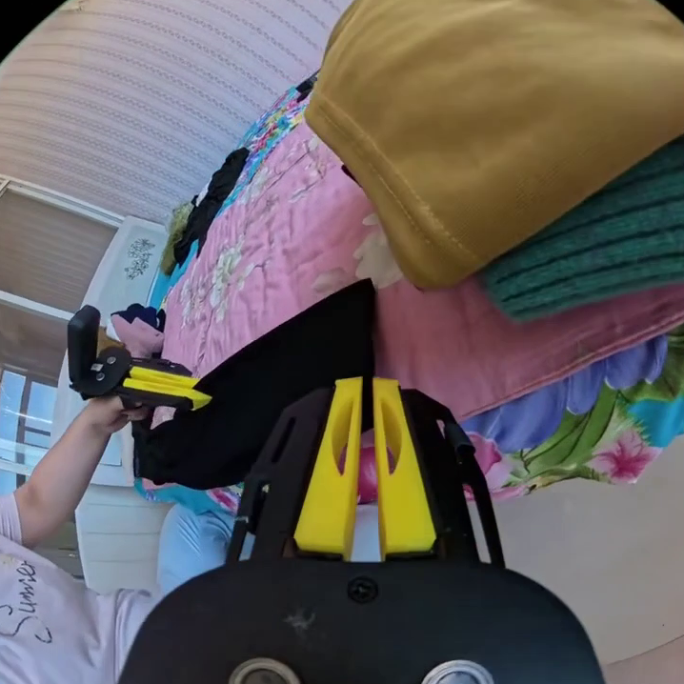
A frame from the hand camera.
Depth to the pants at (x=278, y=371), please. (Unit: mm) -> About 276mm from the camera.
Depth reading at pixel (x=158, y=274), in mm? -> 1564mm, roughly.
Checking: how far is pixel (x=176, y=280) from my camera right now, in mm? -> It's about 1052mm away.
Say the depth of pixel (x=494, y=322). (Unit: mm) -> Its depth is about 154mm.
Tell me if pixel (x=378, y=254) is farther away than pixel (x=320, y=146). -> nope
What's the spatial distance between pixel (x=494, y=322) and the pants at (x=278, y=371), in mm? -> Just about 211mm.
